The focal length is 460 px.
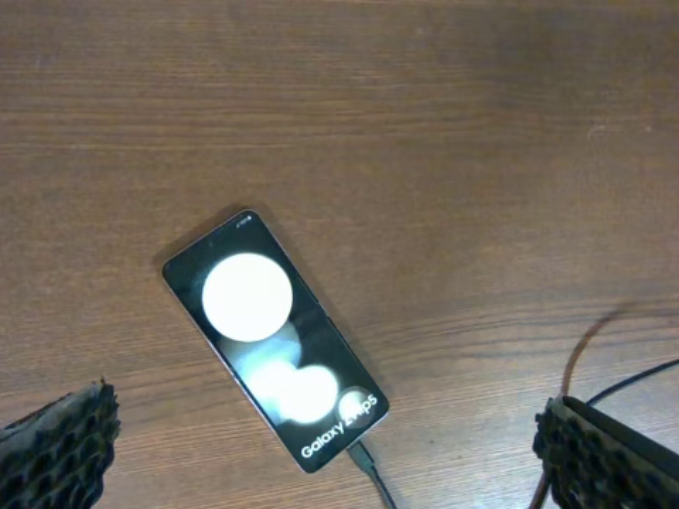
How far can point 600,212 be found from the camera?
1.184 ft

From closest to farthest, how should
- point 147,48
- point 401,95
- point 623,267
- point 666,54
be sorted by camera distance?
point 147,48 < point 401,95 < point 623,267 < point 666,54

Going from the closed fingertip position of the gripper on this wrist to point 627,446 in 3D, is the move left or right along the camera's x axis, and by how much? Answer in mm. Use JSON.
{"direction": "right", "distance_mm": 47}

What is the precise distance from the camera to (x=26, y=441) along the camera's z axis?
0.228 feet

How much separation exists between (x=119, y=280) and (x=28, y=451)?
0.763 ft

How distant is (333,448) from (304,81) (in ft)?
0.81

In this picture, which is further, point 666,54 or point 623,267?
point 666,54

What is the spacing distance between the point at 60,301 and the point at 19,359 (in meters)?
0.04

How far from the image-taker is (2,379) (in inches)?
10.44

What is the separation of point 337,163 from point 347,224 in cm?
4.3

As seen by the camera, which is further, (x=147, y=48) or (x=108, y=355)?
(x=147, y=48)

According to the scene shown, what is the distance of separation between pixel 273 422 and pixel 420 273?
140 mm

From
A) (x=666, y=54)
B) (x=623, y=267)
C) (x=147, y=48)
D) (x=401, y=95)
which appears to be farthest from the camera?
(x=666, y=54)

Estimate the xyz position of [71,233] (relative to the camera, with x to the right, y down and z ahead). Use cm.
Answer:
(-16.5, -1.3, 28.0)

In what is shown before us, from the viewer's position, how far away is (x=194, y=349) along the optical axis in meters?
0.29

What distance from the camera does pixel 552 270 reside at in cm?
34.7

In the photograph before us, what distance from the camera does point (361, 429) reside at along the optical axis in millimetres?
300

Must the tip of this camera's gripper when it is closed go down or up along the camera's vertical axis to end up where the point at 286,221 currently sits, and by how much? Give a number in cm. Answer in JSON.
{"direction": "up", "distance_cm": 5.6}

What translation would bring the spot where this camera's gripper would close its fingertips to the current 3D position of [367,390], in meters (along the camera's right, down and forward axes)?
(0.020, 0.056, 0.208)

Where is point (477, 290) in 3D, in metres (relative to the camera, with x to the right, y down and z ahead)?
(0.100, 0.026, 0.333)

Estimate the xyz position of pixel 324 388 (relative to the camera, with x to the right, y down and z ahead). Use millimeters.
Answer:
(-10, 87, 297)

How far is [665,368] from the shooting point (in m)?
0.36

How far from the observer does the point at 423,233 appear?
12.92 inches

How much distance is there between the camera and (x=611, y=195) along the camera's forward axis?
1.195 feet

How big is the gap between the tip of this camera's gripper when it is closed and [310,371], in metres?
0.21

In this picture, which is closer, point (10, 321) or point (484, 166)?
point (10, 321)

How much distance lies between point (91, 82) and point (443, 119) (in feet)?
0.79
